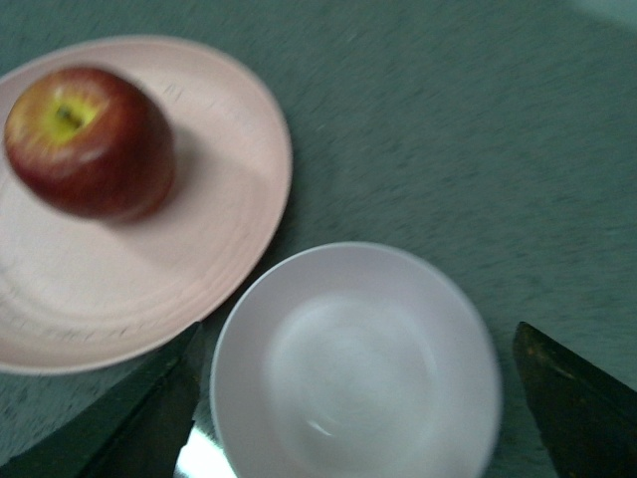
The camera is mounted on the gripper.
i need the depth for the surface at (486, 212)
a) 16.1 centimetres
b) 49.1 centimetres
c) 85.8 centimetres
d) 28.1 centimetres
d
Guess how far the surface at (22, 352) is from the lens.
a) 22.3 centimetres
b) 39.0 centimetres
a
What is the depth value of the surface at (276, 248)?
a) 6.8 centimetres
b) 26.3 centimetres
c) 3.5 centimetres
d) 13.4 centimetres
b
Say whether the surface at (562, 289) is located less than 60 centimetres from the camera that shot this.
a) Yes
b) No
a
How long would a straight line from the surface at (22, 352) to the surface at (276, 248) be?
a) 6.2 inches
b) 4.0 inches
a
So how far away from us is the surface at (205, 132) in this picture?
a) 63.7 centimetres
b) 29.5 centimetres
b
